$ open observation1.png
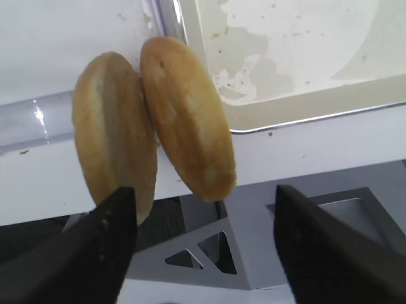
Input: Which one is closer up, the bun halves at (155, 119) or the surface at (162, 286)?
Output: the bun halves at (155, 119)
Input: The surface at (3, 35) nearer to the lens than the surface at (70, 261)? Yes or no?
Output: no
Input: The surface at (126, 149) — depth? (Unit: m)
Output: 0.148 metres
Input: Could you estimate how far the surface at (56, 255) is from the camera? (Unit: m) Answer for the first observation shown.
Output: 0.072 metres
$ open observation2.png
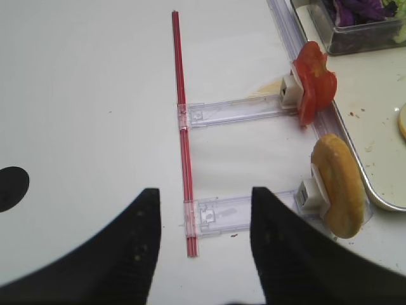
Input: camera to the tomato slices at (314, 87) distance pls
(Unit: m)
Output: 0.360 metres
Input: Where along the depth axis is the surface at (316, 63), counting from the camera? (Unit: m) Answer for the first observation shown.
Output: 0.209 metres
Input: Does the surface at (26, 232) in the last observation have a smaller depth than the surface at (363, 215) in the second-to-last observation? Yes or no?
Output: yes
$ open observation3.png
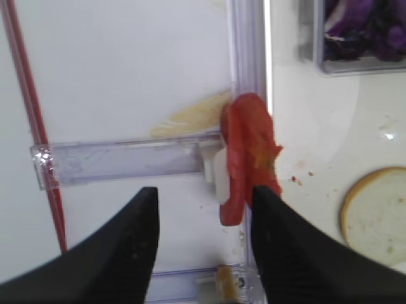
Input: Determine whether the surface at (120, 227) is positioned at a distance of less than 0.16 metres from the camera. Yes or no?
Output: yes
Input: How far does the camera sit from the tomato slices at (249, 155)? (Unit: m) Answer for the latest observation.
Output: 0.223 metres
